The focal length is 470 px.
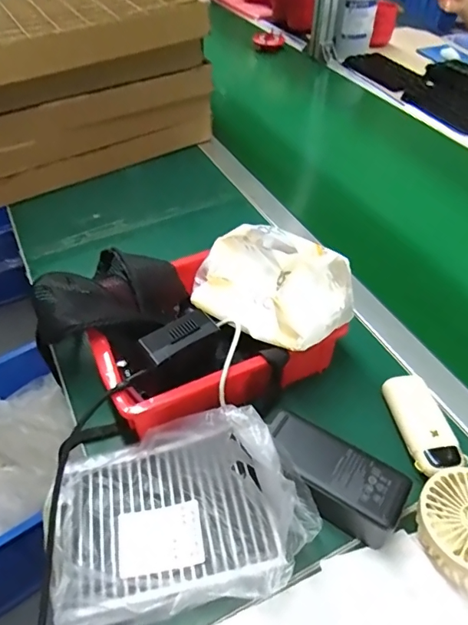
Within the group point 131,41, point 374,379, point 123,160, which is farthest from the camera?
point 123,160

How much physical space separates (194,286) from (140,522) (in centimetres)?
25.0

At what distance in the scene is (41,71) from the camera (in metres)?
0.66

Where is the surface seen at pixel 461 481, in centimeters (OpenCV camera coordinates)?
(19.7, 14.7, 40.9)

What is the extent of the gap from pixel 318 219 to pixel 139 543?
1266 millimetres

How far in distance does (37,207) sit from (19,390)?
0.53 meters

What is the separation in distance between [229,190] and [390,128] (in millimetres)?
738

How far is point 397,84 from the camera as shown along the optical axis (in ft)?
3.67

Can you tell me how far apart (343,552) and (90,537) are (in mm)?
214

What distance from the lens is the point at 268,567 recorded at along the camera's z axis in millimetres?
370

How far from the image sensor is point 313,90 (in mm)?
1344

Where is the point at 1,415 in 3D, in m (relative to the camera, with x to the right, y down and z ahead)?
(-0.490, 0.216, 0.996)

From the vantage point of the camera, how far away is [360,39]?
124.9 cm

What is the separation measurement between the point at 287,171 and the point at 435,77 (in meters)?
0.53

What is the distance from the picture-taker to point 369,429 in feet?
1.56

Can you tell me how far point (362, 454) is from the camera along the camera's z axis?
407mm

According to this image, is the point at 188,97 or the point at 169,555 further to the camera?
the point at 188,97

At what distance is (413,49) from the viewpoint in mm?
1308

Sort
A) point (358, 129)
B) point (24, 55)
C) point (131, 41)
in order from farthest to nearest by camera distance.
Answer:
point (358, 129) > point (131, 41) > point (24, 55)

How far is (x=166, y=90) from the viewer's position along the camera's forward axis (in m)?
0.80

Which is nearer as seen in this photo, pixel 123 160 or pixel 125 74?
pixel 125 74

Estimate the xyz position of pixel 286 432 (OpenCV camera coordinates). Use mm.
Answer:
(47, 107, 419)

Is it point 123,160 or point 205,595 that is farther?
point 123,160
